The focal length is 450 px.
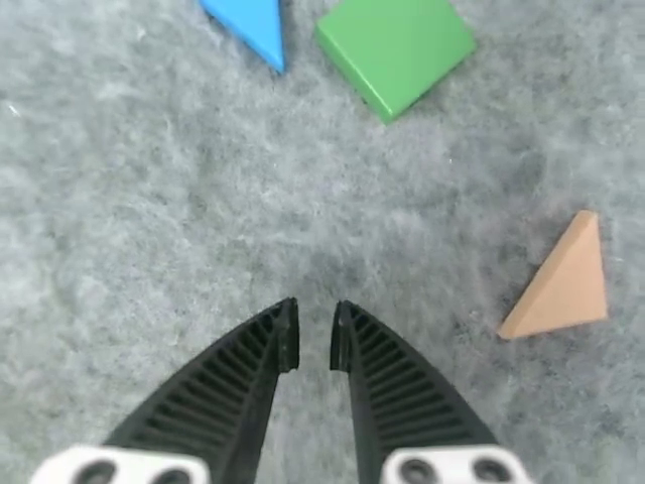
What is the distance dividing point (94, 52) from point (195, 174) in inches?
1.76

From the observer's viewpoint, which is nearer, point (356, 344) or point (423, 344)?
point (356, 344)

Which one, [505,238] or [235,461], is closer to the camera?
[235,461]

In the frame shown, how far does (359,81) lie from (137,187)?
73 millimetres

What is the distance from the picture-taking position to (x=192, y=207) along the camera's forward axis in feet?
0.449

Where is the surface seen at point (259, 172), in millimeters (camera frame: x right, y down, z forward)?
(-22, -21, 139)

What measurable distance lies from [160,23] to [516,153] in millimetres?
116

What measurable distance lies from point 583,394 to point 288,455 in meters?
0.100

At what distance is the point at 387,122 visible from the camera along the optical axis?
0.458 ft

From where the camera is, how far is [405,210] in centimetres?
14.4

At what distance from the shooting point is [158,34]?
5.25 inches

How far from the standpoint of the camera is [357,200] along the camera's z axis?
0.143 m

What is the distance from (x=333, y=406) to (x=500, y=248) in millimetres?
74

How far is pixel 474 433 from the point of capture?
8.3 cm

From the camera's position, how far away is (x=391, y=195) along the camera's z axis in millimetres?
144

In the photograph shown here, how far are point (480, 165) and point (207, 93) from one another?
88 mm

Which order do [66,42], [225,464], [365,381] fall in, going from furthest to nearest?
[66,42]
[365,381]
[225,464]

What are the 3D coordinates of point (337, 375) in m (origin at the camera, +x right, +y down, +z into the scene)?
(0.001, 0.042, 0.142)

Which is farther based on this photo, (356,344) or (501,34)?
(501,34)

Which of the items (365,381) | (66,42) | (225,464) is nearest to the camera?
(225,464)

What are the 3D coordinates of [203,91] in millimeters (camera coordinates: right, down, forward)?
(-38, -45, 136)

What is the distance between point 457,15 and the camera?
13.5 centimetres

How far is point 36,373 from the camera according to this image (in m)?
0.133
